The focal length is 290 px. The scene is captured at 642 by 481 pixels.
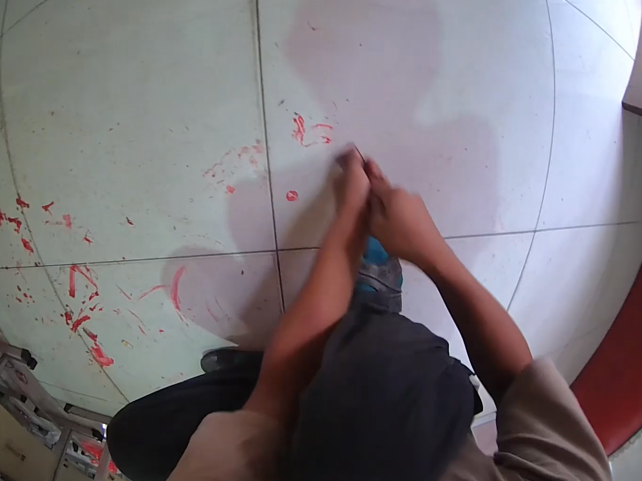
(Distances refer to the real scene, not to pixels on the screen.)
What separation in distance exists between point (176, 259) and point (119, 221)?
0.14 meters

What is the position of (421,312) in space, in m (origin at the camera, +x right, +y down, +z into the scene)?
(0.235, 0.165, 0.627)

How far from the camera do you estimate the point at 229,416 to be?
0.868 feet

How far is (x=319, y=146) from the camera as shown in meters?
0.43

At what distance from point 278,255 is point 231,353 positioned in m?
0.29

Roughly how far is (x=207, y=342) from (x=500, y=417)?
0.60m

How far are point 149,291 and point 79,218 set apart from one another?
22.1 cm

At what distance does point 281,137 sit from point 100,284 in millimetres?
517

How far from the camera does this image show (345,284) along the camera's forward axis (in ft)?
1.19

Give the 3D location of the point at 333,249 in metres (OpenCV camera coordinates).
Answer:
(0.016, 0.012, 0.364)

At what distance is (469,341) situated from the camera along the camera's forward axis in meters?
0.32

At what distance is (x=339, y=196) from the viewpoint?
0.39 meters

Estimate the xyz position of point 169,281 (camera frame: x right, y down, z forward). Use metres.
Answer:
(-0.306, 0.083, 0.522)

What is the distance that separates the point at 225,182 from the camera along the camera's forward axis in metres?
0.44

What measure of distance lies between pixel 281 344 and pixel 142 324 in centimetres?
45.0

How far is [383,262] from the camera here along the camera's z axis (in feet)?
1.62

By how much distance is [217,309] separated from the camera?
1.847 ft

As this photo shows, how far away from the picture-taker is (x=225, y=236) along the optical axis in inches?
19.19
